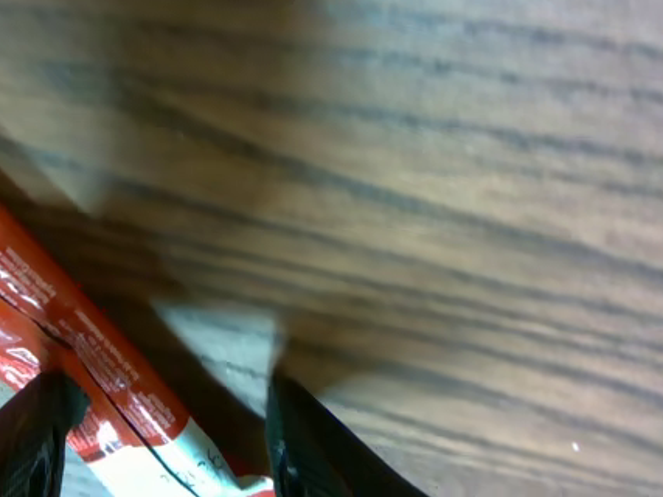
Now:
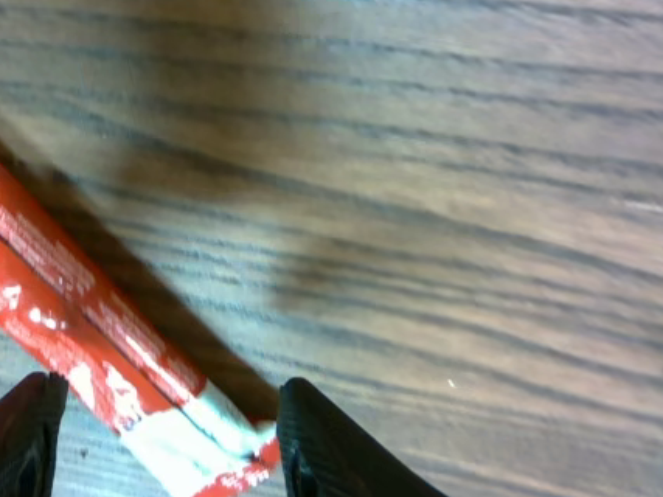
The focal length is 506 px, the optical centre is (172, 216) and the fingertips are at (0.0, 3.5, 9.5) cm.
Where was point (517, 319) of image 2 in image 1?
out of view
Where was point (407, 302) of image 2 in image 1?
[534, 349]
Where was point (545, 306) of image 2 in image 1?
out of view
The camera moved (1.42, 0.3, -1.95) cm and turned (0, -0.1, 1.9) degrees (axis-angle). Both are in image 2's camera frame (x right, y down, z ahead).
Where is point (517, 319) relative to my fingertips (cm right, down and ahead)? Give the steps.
In image 1: out of view, so can't triangulate
Estimated depth ≈ 10.6 cm
Right of the camera = (x - centre x) * depth / focal length = (517 - 172) * 10.6 / 506 = 7.2 cm
Down from the camera = (y - centre y) * depth / focal length = (319 - 216) * 10.6 / 506 = 2.2 cm
Offset = (right, down, depth) - fingertips = (7.2, 2.2, 10.6) - (0.0, 3.5, 9.5) = (7.2, -1.3, 1.1) cm
Would the fingertips close on that exact spot? no
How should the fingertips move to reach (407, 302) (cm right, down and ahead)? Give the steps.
In image 1: (534, 349)
Lens distortion: small
With the camera's turn undone = (534, 349) rotated by (0, 0.1, -1.9) degrees = (540, 337)
Parallax in x = 540 - 407 = 133 px
Pixels from centre = 540 - 172 = 368 px
Depth = (focal length * move right - pixels from centre * move ahead) / parallax = (506 * 1.42 - 368 * (-1.95)) / 133 = (718.52 - (-717.6)) / 133 = 1436.12 / 133 = 10.8 cm
Right of the camera = (x - centre x) * depth / focal length = (407 - 172) * 10.8 / 506 = 5.0 cm
Down from the camera = (y - centre y) * depth / focal length = (302 - 216) * 10.8 / 506 = 1.8 cm
Offset = (right, down, depth) - fingertips = (5.0, 1.8, 10.8) - (0.0, 3.5, 9.5) = (5.0, -1.7, 1.3) cm
Would the fingertips close on that exact spot? no
